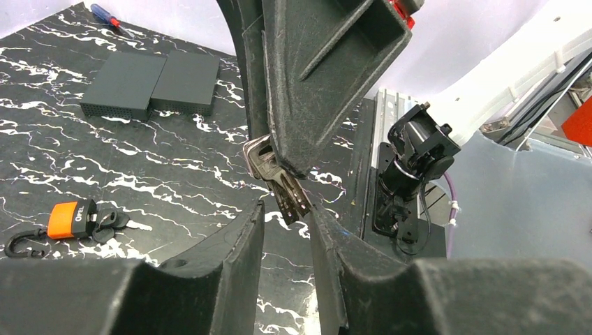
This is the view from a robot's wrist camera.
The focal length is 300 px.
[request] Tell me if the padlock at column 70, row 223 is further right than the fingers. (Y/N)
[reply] N
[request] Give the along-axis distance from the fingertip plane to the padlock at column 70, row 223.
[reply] Estimated 92 millimeters.
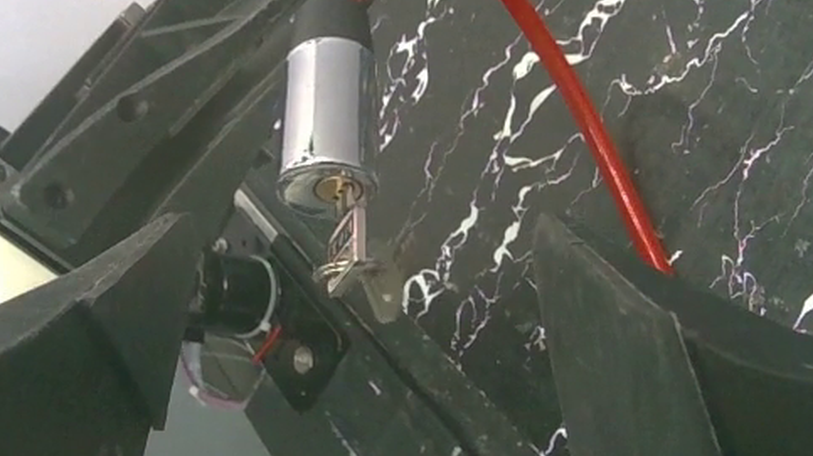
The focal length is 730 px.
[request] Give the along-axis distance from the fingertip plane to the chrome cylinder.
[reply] Estimated 35 millimeters.
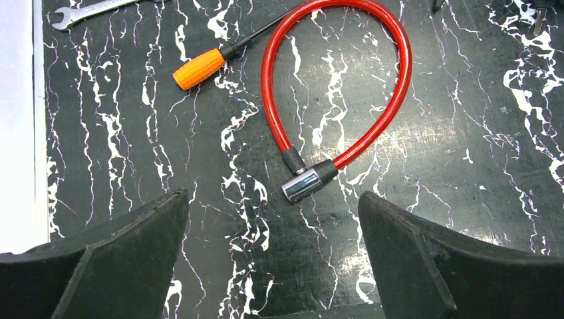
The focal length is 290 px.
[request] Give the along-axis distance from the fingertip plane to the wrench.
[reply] Estimated 331 millimeters.
